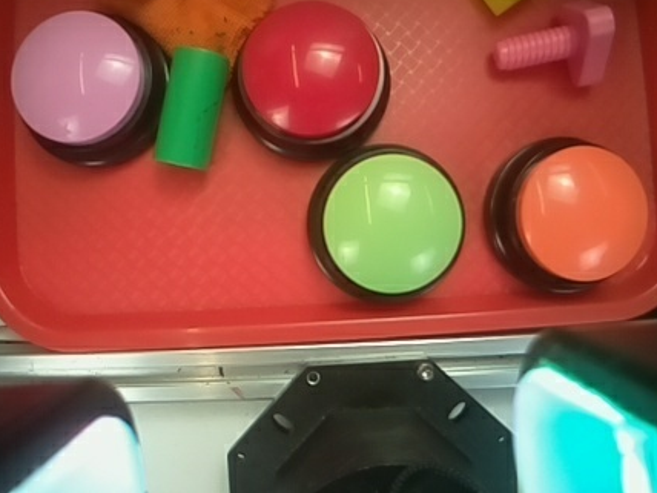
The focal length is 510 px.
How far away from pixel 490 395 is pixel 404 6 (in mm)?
232

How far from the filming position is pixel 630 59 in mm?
293

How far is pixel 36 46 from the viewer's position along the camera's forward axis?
25.8 centimetres

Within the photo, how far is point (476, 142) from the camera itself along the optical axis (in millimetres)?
292

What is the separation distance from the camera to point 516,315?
0.282m

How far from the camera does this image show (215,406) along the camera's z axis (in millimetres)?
294

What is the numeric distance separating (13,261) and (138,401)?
0.364 ft

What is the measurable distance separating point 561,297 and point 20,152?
33.1 centimetres

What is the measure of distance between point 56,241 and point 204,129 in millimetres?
113

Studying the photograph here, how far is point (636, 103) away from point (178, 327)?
0.984 feet

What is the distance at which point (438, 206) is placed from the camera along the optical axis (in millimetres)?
268

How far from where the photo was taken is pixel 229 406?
294 millimetres

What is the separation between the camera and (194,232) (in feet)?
0.966

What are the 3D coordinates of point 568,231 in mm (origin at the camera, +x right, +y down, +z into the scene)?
(127, -8, 263)

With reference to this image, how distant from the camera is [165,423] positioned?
294mm

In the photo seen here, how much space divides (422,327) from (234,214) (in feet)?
0.412

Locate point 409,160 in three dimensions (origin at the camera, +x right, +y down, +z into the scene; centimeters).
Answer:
(4.3, -4.6, 27.0)

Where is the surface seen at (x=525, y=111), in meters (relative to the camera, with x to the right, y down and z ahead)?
(0.116, -0.079, 0.292)
